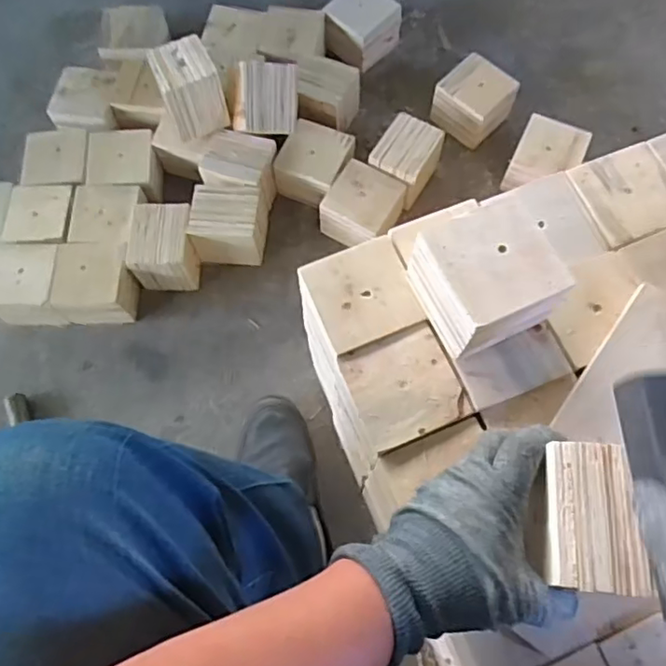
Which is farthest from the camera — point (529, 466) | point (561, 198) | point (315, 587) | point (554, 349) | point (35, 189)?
point (35, 189)

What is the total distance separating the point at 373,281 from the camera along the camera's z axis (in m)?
0.56

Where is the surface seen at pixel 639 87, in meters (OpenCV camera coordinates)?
(0.512, -0.411, 1.014)

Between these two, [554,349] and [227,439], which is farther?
[227,439]

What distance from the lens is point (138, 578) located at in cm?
31.5

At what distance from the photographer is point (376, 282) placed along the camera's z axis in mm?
556

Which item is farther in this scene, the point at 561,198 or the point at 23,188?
the point at 23,188

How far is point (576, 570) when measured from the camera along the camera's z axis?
14.52 inches

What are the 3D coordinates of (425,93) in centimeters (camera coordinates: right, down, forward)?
(15.7, -40.4, 102.4)

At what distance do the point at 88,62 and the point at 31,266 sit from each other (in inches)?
20.64

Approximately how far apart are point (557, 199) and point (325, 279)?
23.9 cm

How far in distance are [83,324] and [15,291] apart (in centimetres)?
9.7

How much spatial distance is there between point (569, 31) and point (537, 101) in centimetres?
18.8

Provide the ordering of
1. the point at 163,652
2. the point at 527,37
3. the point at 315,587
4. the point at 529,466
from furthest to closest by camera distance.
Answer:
the point at 527,37 > the point at 529,466 > the point at 315,587 > the point at 163,652

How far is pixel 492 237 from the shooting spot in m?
0.48

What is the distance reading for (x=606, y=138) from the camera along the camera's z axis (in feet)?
3.23

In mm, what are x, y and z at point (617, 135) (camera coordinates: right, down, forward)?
(460, -320, 983)

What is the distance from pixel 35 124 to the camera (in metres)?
1.24

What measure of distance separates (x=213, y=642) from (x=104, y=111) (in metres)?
0.90

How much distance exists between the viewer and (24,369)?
870 mm

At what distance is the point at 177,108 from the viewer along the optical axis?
0.84 m

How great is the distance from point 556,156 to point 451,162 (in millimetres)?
167
